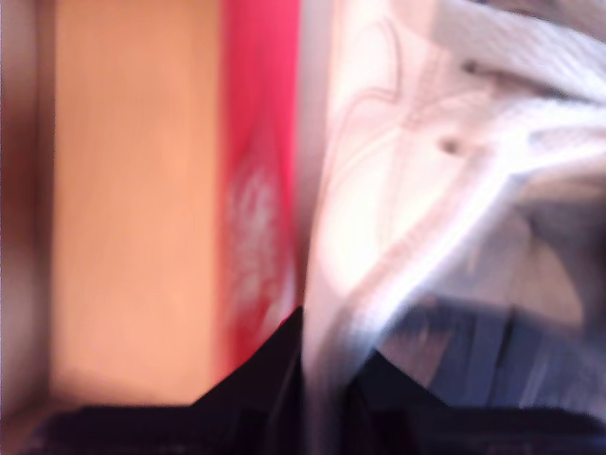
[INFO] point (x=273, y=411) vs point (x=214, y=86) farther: point (x=214, y=86)
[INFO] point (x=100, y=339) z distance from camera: 313 millimetres
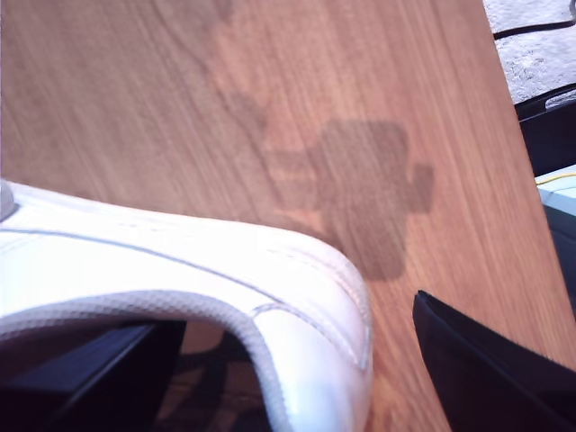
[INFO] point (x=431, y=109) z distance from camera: 165 millimetres
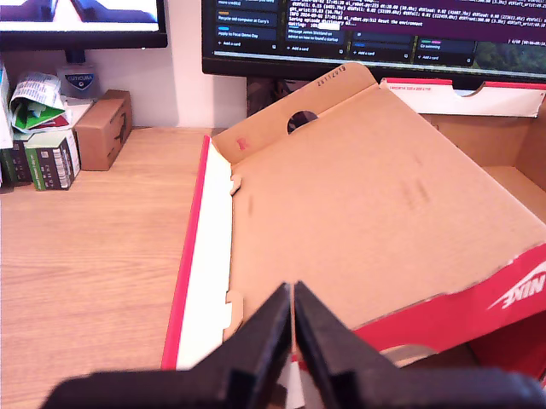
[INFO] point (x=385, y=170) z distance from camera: 316 millimetres
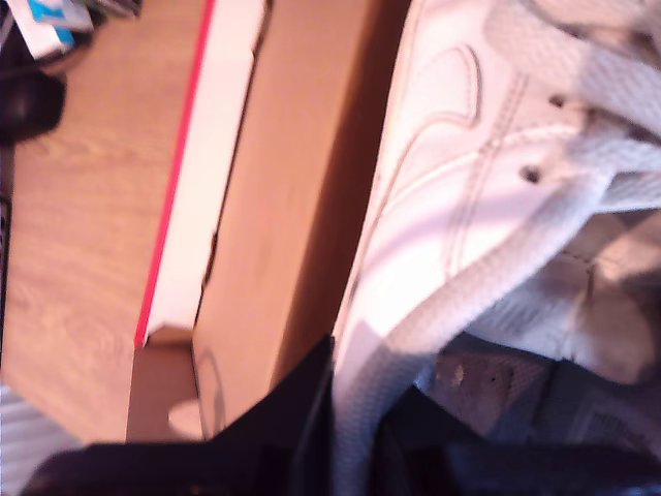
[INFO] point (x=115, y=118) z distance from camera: 474 millimetres
